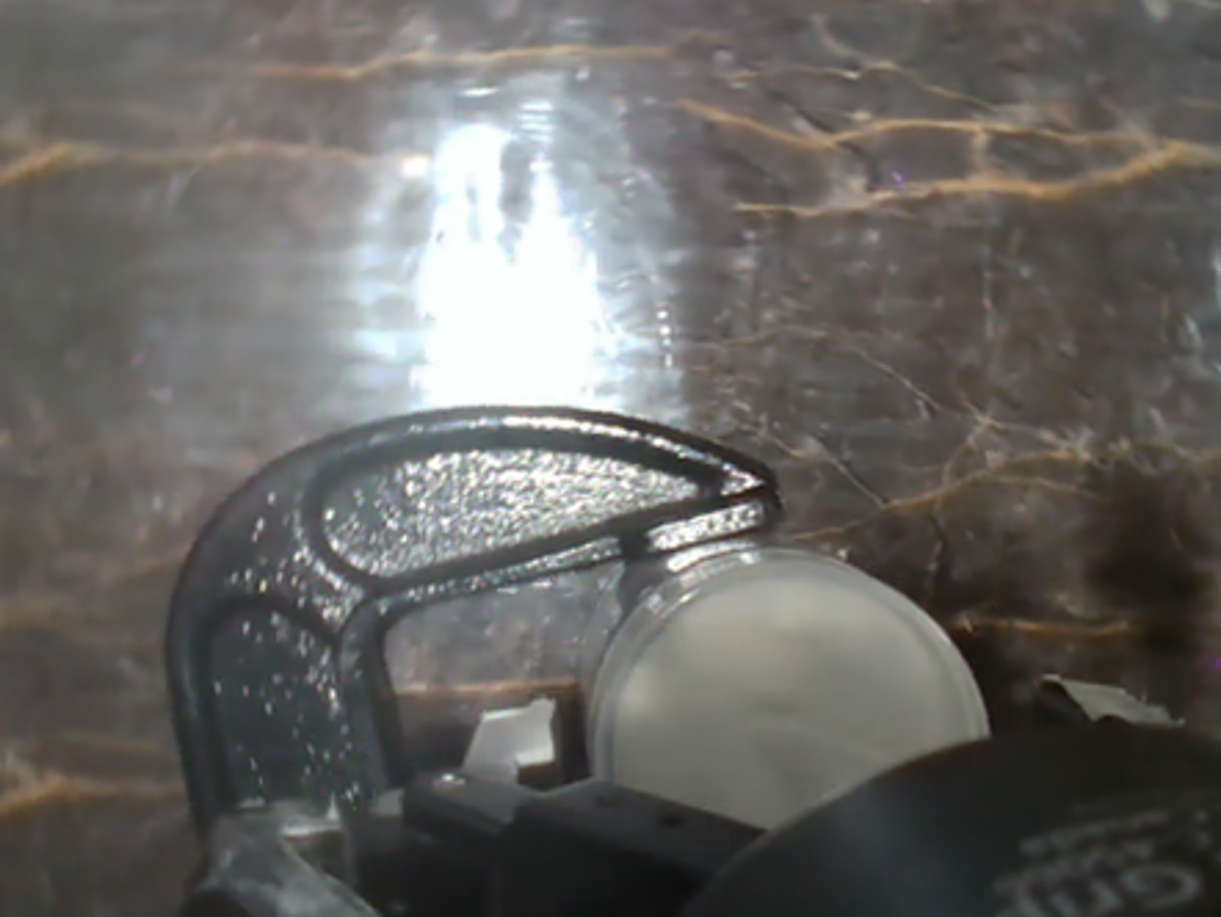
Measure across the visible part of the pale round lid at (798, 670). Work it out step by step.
Real size ≈ 6.1 cm
Edge pixels: (593, 757), (926, 616)
Apparent size = √((926 - 593)² + (757 - 616)²) = 362 px
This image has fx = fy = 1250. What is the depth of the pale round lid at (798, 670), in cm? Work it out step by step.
Distance = focal length · real size / apparent size = 1250 · 6.1 / 362 = 21.1 cm
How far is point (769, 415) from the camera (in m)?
0.29
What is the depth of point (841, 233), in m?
0.29
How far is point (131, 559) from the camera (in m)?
0.29
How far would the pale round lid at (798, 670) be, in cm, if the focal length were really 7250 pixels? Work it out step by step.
Distance = focal length · real size / apparent size = 7250 · 6.1 / 362 = 122.2 cm
